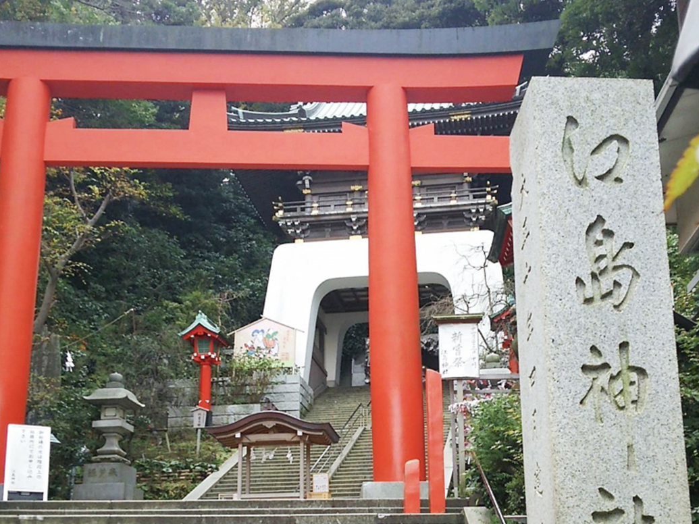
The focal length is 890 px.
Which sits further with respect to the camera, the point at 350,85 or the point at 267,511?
the point at 350,85

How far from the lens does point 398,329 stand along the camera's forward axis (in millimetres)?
9130

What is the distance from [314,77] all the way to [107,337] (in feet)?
32.2

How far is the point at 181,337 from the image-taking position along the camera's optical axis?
54.9 feet

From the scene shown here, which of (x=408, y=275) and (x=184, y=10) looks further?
(x=184, y=10)

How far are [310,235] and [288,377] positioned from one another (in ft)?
13.0

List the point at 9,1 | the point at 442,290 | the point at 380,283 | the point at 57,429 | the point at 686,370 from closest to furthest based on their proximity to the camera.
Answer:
the point at 686,370
the point at 380,283
the point at 57,429
the point at 9,1
the point at 442,290

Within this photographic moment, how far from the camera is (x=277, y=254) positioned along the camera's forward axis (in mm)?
19314

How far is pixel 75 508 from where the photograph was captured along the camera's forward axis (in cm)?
802

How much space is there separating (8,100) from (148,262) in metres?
12.7

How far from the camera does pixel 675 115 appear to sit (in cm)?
759

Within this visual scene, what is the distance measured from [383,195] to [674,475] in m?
5.93

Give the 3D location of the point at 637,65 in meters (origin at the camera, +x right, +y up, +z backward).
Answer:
(5.62, 3.84, -17.35)

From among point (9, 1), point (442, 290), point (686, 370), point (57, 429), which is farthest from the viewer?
point (442, 290)

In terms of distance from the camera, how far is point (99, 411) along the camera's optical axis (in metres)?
14.0

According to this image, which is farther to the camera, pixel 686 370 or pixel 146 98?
pixel 146 98

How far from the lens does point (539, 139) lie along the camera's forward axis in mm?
4369

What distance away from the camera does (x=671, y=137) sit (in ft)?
26.5

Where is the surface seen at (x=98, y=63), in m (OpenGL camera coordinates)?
(-2.81, 2.23, -9.93)

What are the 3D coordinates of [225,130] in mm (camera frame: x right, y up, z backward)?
(-1370, 1456, -9808)

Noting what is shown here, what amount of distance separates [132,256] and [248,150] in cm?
1304

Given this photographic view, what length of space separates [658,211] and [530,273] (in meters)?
0.67

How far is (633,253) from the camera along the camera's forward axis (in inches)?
166
